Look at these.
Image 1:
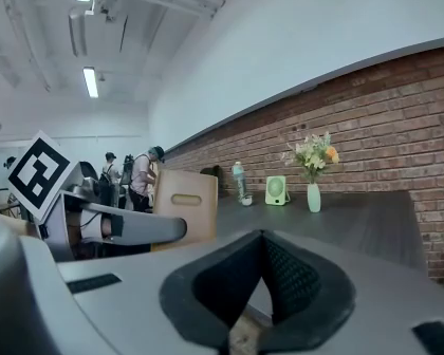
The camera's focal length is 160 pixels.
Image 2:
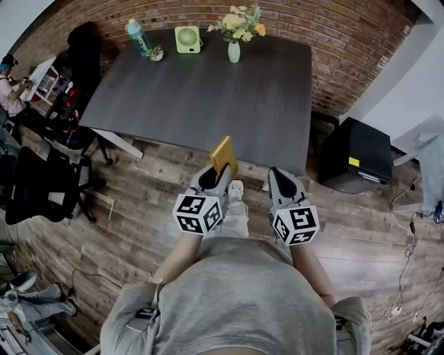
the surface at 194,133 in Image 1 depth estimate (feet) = 6
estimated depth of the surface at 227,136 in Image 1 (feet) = 5
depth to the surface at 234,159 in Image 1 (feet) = 5
